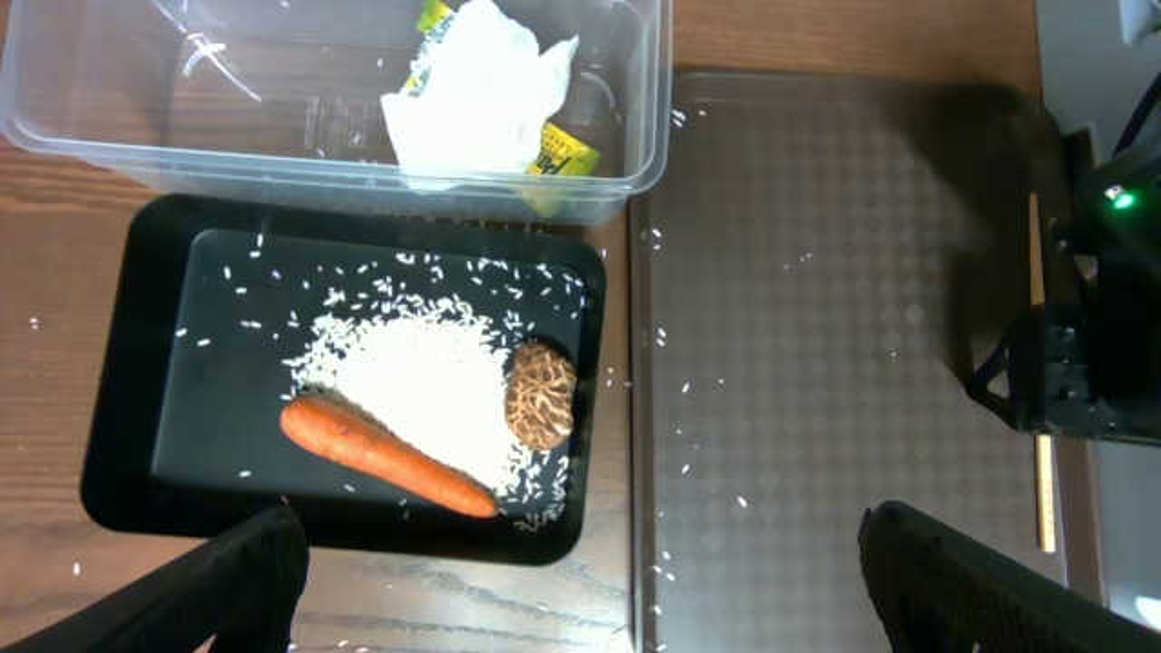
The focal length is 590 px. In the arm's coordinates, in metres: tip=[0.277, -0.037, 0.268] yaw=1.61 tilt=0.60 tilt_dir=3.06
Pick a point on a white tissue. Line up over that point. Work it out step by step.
White tissue: pixel (465, 127)
Going straight down, the gripper lands at: (545, 442)
Offset right in the picture ≈ -0.051 m
Offset up in the picture ≈ 0.181 m
Picture right, in the arm's axes = (cos(yaw), sin(yaw)) = (cos(1.61), sin(1.61)) = (-0.039, 0.999)
Picture up, in the arm's axes = (-sin(yaw), cos(yaw)) = (-0.999, -0.039)
Move = offset right × picture right + offset up × picture up = -0.051 × (-0.039, 0.999) + 0.181 × (-0.999, -0.039) = (-0.179, -0.058) m
Goal = tip + move = (0.277, -0.037) + (-0.179, -0.058) = (0.098, -0.095) m
Length of the move = √((-0.179)² + (-0.058)²) = 0.188 m
Lined up already (within 0.02 m)? 0.188 ≥ 0.02, so no
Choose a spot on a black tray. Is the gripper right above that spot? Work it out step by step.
Black tray: pixel (191, 399)
Going straight down, the gripper lands at: (545, 442)
Offset right in the picture ≈ -0.215 m
Offset up in the picture ≈ 0.022 m
Picture right, in the arm's axes = (cos(yaw), sin(yaw)) = (cos(1.61), sin(1.61)) = (-0.039, 0.999)
Picture up, in the arm's axes = (-sin(yaw), cos(yaw)) = (-0.999, -0.039)
Move = offset right × picture right + offset up × picture up = -0.215 × (-0.039, 0.999) + 0.022 × (-0.999, -0.039) = (-0.014, -0.216) m
Goal = tip + move = (0.277, -0.037) + (-0.014, -0.216) = (0.263, -0.253) m
Length of the move = √((-0.014)² + (-0.216)²) = 0.216 m
Lined up (within 0.02 m)? 0.216 ≥ 0.02, so no
